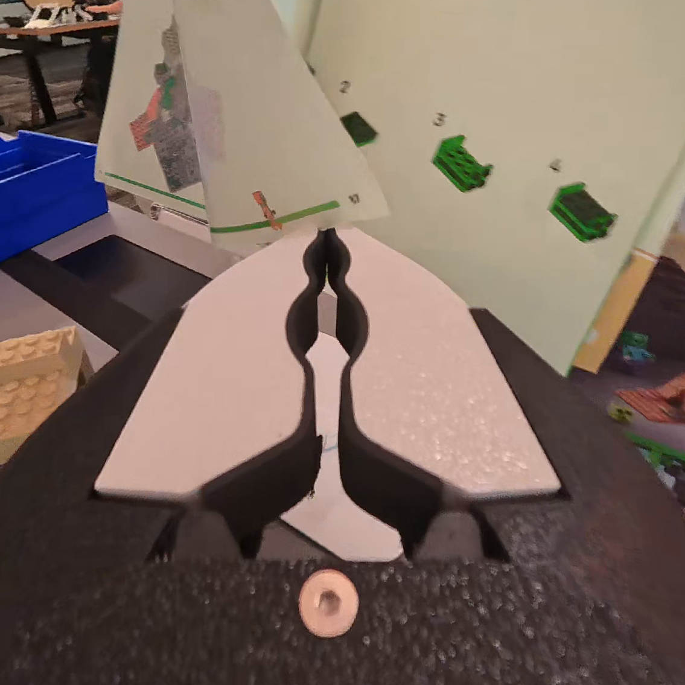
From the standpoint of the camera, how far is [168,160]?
301 millimetres

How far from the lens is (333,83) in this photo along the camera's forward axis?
0.673ft

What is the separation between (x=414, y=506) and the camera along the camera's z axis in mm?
74

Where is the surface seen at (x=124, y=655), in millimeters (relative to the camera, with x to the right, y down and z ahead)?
(-21, 28, 51)

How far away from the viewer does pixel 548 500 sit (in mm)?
69

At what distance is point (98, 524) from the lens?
64 millimetres

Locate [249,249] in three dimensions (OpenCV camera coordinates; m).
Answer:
(-0.027, -0.028, 0.136)

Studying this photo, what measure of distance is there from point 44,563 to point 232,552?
22 mm

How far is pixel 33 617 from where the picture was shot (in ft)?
0.186

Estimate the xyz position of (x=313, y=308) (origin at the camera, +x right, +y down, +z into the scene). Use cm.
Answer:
(-0.6, -0.9, 10.4)

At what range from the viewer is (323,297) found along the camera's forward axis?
0.463 metres

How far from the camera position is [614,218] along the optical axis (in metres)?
0.183

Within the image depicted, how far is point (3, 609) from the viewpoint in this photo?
0.188ft
